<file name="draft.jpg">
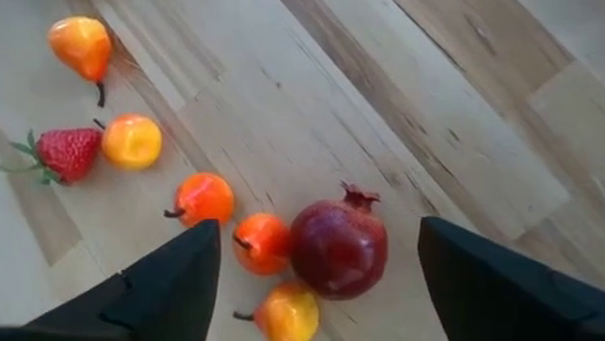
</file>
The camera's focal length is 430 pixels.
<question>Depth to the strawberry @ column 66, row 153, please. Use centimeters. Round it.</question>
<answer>Depth: 23 centimetres.</answer>
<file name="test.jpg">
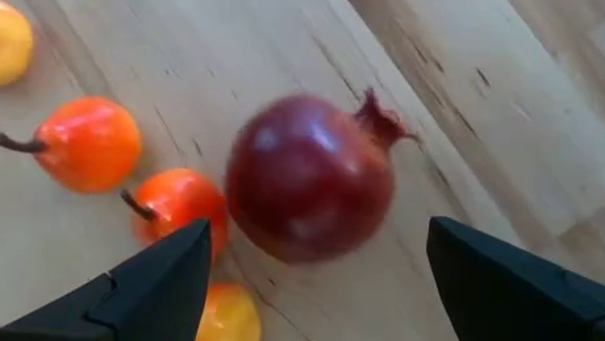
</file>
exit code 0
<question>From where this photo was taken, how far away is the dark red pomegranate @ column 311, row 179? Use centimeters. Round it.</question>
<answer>It's about 11 centimetres away.</answer>
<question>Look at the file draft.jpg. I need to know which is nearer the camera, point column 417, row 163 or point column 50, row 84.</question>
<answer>It looks like point column 417, row 163 is nearer.</answer>
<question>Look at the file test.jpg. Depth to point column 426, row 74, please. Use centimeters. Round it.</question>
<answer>Maybe 15 centimetres.</answer>
